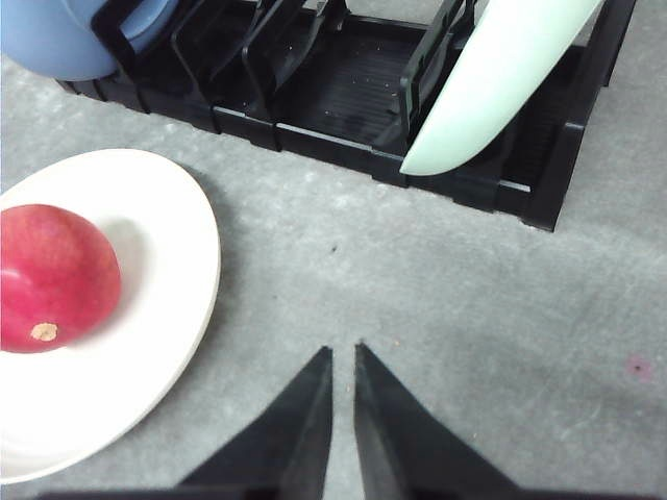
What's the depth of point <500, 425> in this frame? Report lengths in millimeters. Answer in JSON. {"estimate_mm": 211}
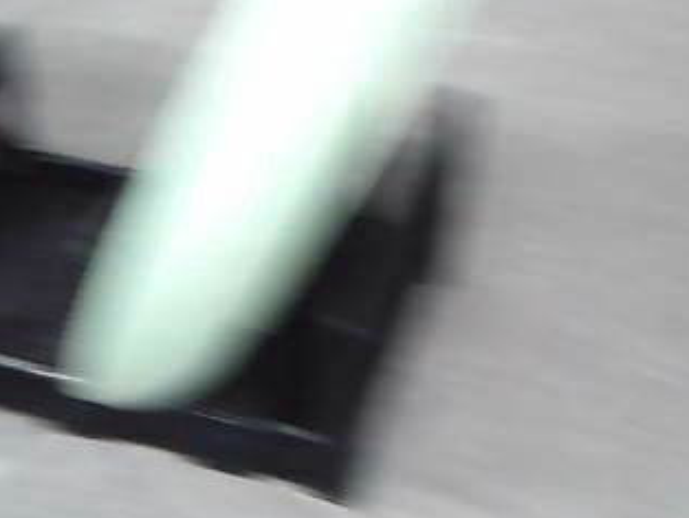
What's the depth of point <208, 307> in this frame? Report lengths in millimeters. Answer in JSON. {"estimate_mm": 228}
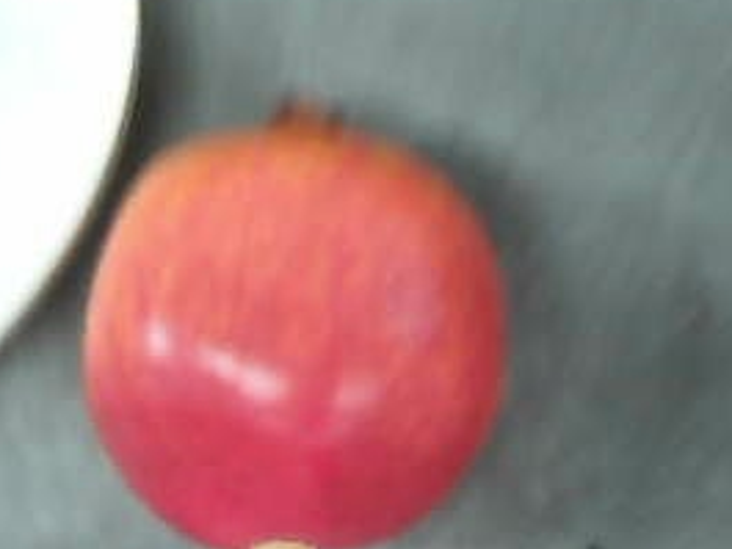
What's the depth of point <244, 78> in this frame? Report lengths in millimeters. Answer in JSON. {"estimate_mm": 289}
